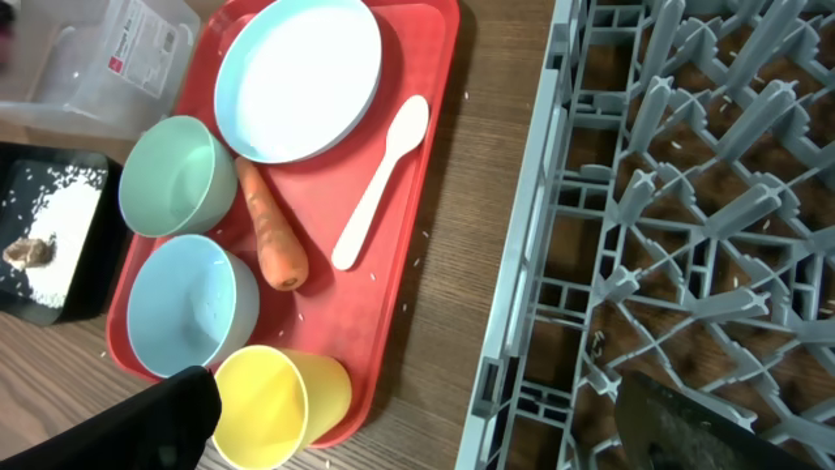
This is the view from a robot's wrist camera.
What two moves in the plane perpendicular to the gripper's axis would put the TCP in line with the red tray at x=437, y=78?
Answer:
It's 18mm right and 42mm up in the gripper's frame.
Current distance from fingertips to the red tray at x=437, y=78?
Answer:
Something like 313mm.
